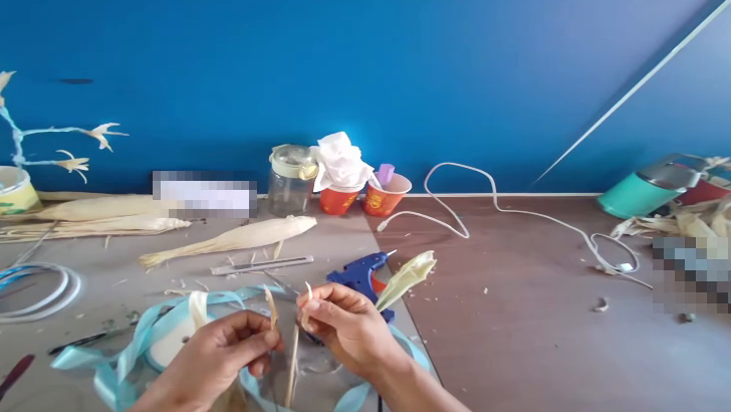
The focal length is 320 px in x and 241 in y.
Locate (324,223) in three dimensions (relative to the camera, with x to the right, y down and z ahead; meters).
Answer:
(-0.073, 0.040, 0.543)

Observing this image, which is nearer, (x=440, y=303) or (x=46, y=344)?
(x=46, y=344)

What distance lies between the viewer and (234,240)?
444 millimetres

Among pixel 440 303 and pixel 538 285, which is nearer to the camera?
pixel 440 303

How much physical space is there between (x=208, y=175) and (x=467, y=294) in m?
0.465

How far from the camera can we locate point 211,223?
19.17 inches

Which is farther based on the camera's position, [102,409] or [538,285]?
[538,285]

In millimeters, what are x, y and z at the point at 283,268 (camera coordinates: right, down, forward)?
(-116, 117, 447)

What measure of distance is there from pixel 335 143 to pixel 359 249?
21.9 cm

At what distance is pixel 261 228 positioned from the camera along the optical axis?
467 mm

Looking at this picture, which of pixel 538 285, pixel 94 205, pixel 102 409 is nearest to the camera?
pixel 102 409

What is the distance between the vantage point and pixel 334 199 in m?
0.530

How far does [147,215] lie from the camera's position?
0.447 metres

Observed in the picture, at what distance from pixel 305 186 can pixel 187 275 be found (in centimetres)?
23.5

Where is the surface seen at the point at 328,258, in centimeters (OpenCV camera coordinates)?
(-5.7, 10.3, 47.9)

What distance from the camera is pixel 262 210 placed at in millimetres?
545

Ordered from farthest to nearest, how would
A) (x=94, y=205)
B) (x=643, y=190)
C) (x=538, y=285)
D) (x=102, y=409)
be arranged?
(x=643, y=190) > (x=538, y=285) > (x=94, y=205) > (x=102, y=409)

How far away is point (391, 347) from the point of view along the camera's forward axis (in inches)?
12.08

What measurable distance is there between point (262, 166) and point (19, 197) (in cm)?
33.8

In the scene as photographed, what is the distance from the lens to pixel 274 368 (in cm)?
34.2

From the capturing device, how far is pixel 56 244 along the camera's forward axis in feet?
1.276

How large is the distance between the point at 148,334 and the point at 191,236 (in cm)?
18.3

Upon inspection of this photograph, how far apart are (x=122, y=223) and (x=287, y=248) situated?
24.4cm
